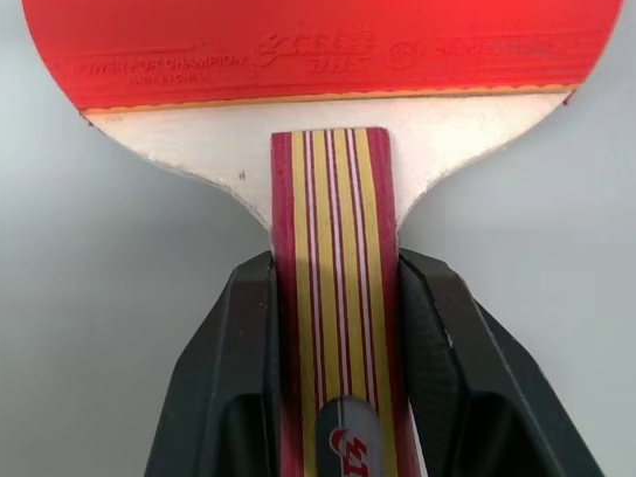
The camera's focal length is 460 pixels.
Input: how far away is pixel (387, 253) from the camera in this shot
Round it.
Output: 9 centimeters
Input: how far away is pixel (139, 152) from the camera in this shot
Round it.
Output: 10 centimeters
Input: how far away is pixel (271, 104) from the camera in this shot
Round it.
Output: 10 centimeters
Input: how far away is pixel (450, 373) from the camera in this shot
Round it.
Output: 6 centimeters
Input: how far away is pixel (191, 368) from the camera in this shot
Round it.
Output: 6 centimeters
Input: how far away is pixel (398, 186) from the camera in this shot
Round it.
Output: 10 centimeters
